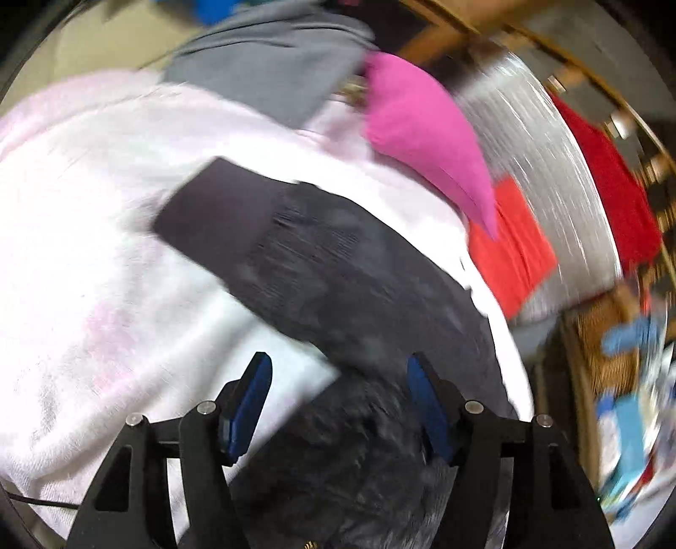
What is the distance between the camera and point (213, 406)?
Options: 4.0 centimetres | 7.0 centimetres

7.0 centimetres

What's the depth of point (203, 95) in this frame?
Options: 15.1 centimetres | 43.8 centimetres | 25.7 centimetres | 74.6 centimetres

25.7 centimetres

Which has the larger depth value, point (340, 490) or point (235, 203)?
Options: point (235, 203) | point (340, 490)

point (235, 203)

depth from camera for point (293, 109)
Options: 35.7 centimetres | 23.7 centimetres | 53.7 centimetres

35.7 centimetres

